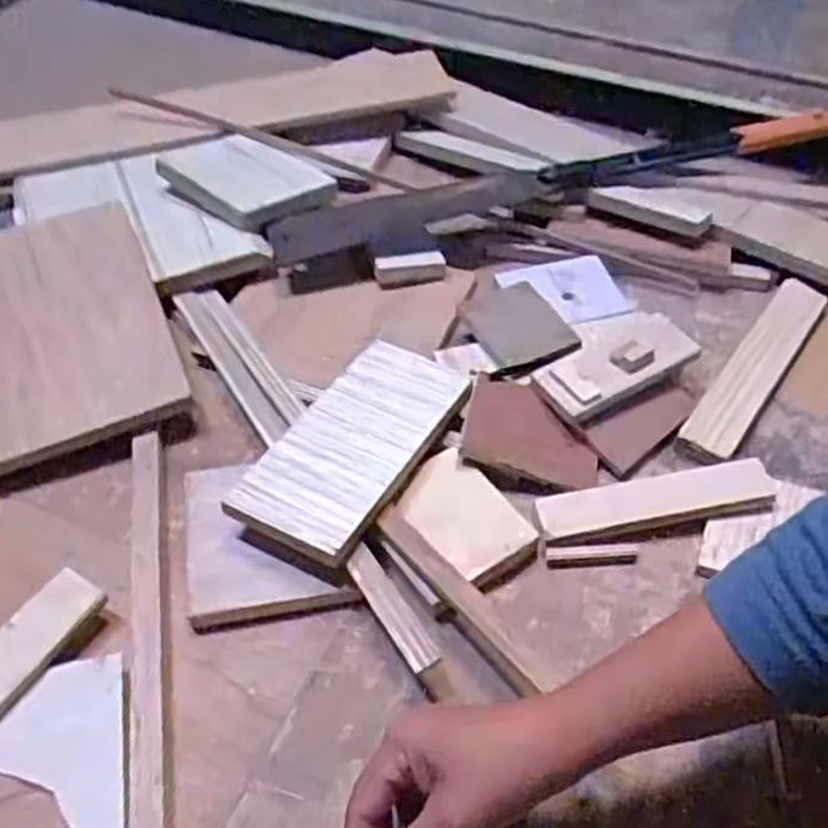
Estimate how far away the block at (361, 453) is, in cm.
58.4
